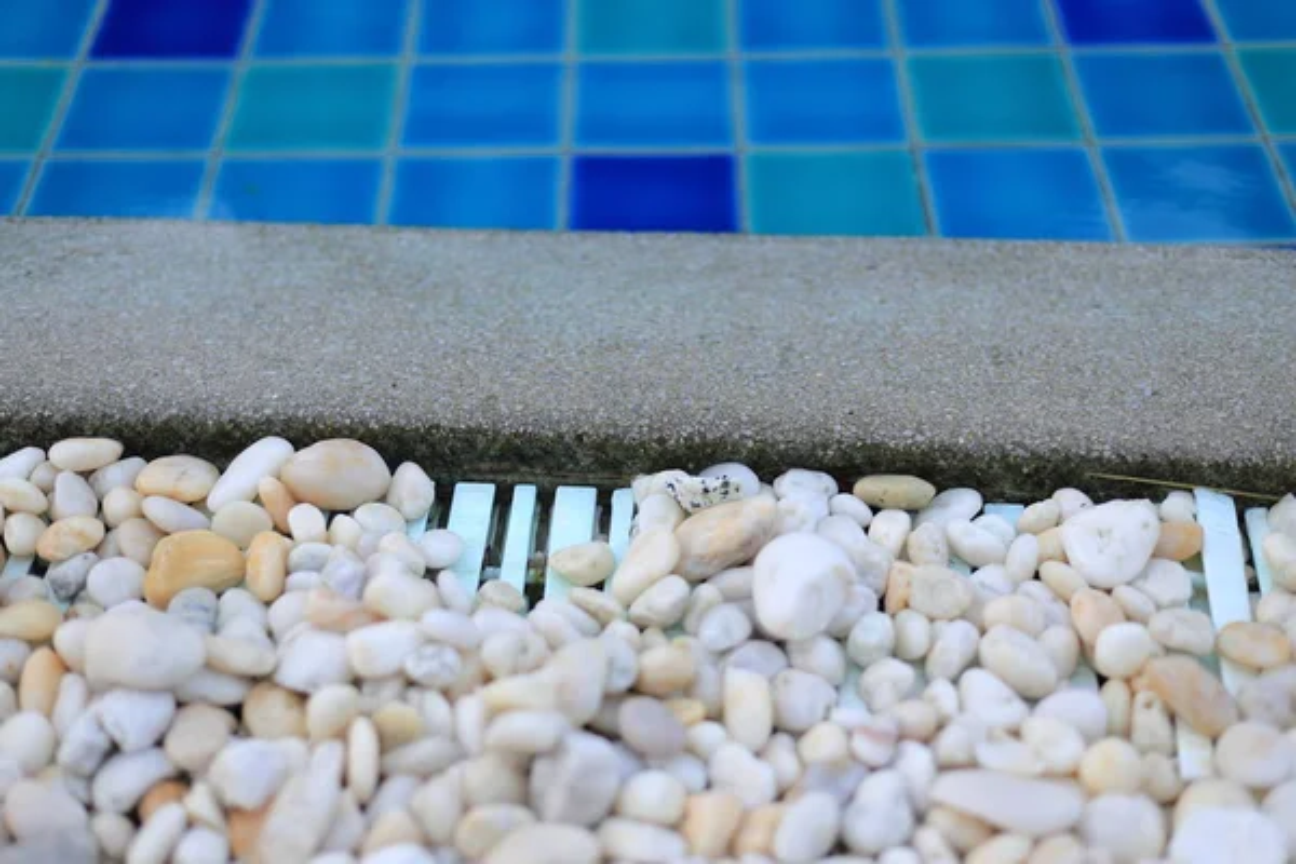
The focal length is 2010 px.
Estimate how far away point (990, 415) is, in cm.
91.0
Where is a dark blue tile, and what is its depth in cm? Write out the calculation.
Position in the image: (1016, 195)
Edges: (929, 184), (1102, 206)
Apparent size = √((1102 − 929)² + (206 − 184)²) = 174 px
Real size ≈ 9.7 cm
Distance from the camera = focal length × real size ÷ apparent size = 2010 × 9.7 ÷ 174 = 112.1 cm
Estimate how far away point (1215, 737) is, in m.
0.81
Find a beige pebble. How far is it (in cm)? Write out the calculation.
Position in the image: (193, 564)
Edges: (145, 577), (243, 554)
Apparent size = √((243 − 145)² + (577 − 554)²) = 101 px
Real size ≈ 4.2 cm
Distance from the camera = focal length × real size ÷ apparent size = 2010 × 4.2 ÷ 101 = 83.6 cm
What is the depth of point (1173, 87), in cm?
118.5
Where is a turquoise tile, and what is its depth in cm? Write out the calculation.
Position in the image: (834, 193)
Edges: (748, 191), (921, 197)
Apparent size = √((921 − 748)² + (197 − 191)²) = 173 px
Real size ≈ 9.7 cm
Distance from the camera = focal length × real size ÷ apparent size = 2010 × 9.7 ÷ 173 = 112.7 cm
